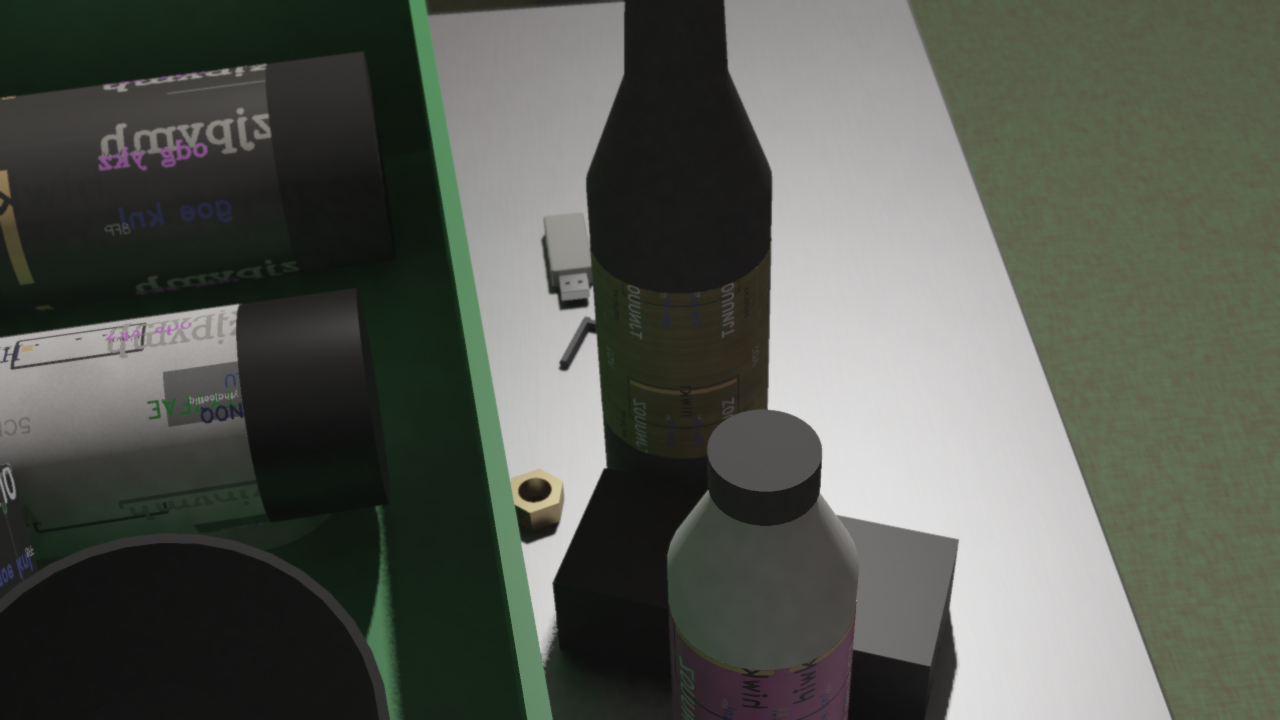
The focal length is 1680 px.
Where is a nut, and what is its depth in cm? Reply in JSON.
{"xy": [538, 488], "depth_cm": 62.3}
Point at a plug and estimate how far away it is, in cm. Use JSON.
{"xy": [569, 254], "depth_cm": 71.6}
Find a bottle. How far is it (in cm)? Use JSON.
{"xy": [762, 582], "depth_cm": 44.2}
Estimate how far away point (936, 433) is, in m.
0.642
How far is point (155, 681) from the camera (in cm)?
49.9
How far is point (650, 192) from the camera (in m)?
0.512
